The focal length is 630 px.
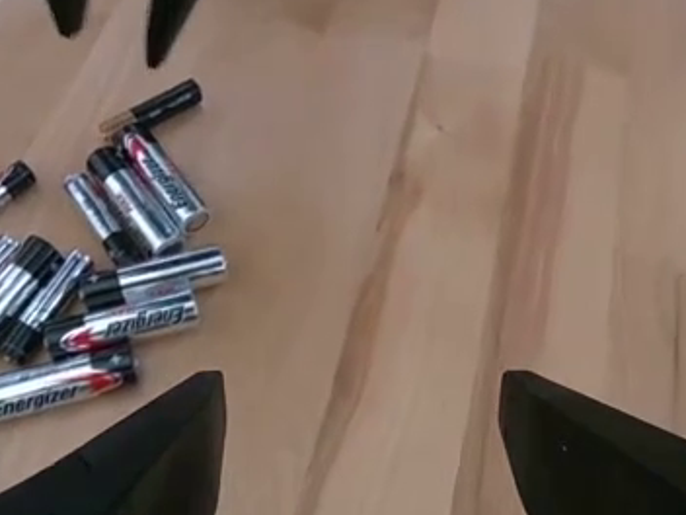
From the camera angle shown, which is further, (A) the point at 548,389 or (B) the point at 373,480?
(B) the point at 373,480

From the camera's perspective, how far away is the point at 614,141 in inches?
11.52

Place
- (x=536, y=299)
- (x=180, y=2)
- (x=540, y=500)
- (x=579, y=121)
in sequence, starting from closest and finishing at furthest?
(x=540, y=500), (x=180, y=2), (x=536, y=299), (x=579, y=121)

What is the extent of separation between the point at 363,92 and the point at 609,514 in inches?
9.22

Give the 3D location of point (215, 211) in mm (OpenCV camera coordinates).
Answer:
(-50, -18, 244)

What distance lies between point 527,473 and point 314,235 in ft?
0.52

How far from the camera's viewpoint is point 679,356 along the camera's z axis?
24.2 cm

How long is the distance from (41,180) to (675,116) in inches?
11.11

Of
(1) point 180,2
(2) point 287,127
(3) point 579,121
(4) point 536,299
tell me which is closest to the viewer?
(1) point 180,2

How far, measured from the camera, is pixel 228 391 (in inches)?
8.26

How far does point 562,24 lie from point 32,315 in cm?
28.0

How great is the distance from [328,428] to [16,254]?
12.2cm

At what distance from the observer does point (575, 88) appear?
1.005 ft

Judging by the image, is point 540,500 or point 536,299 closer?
point 540,500

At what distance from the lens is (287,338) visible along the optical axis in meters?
0.22

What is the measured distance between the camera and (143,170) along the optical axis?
9.15 inches

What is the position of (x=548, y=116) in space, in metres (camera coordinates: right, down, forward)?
(0.092, -0.063, 0.294)

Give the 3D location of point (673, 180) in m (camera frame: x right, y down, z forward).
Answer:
(0.144, -0.033, 0.286)

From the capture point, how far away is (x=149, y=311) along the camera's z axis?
0.21 meters

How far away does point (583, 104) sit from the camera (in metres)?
0.30

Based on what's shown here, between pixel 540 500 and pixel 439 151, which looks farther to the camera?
pixel 439 151

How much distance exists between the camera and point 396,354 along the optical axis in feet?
0.74

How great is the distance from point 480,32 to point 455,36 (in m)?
0.01
